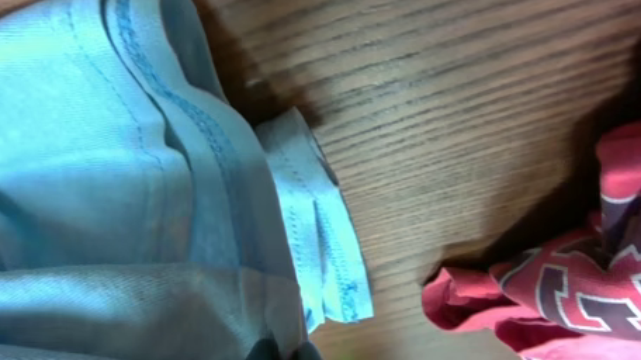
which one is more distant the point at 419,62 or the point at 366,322 point at 366,322
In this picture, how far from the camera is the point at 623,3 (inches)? 5.3
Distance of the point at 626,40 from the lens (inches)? 5.6
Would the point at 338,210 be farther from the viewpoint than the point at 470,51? Yes
